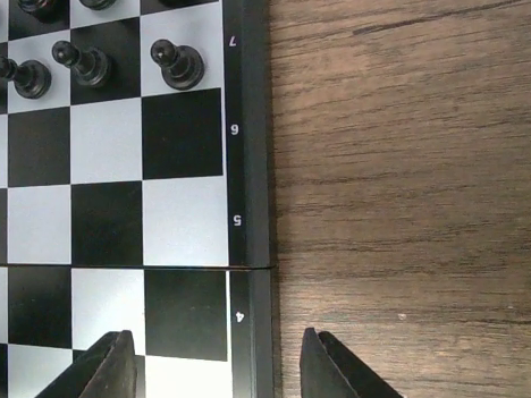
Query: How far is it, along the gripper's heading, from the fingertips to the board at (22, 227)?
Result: 8.8 cm
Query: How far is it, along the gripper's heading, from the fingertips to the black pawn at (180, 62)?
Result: 8.6 cm
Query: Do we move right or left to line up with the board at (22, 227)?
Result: left
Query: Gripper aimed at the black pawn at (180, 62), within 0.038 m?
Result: no
